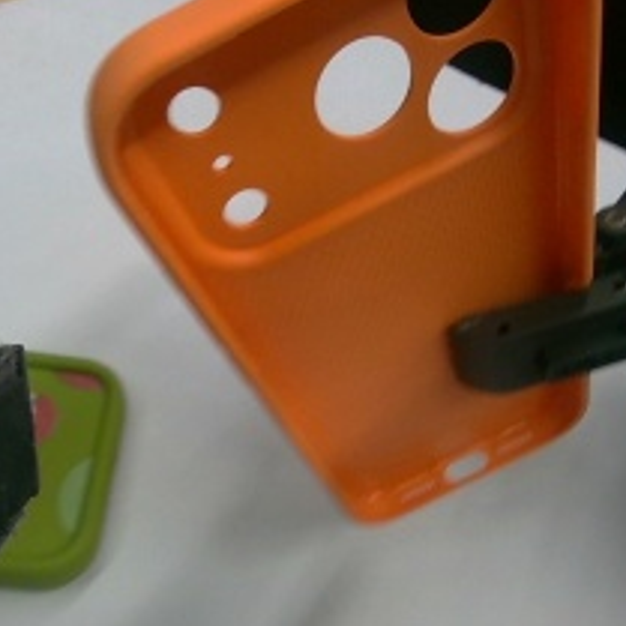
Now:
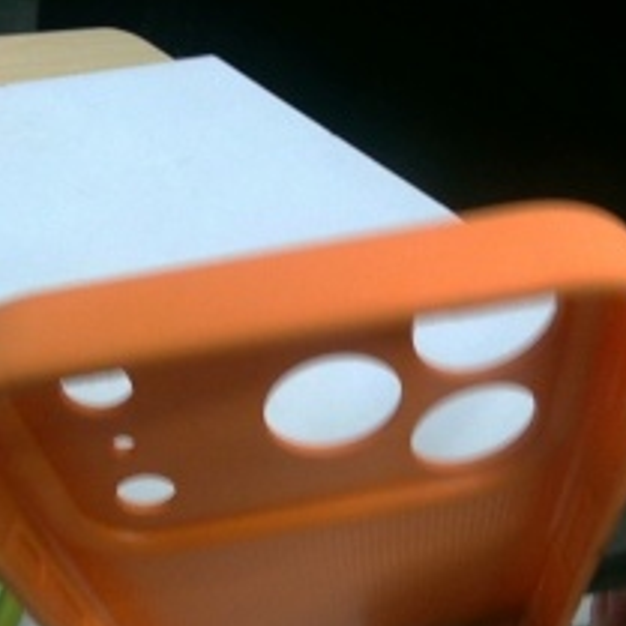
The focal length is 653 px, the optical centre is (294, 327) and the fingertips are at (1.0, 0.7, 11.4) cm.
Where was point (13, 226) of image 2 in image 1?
[32, 144]
